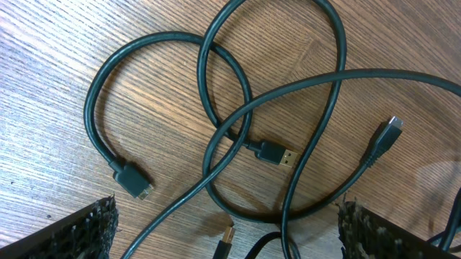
Please say if the black USB plug located at (x=130, y=178) is on the left or right of the tool.
Answer:
left
How far ahead of the fingertips is the black USB plug located at (x=130, y=178), measured along the gripper's pointing direction? A rough figure will do.
Answer:
2 inches
